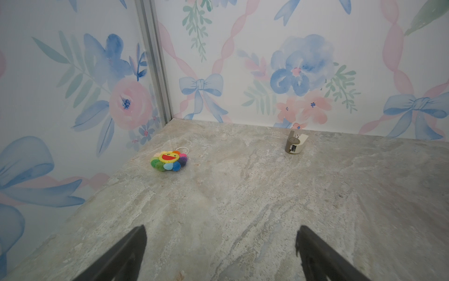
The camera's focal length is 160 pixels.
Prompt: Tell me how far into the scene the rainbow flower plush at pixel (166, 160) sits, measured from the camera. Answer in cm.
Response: 30.7 cm

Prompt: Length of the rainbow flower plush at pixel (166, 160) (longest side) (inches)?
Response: 2.7 in

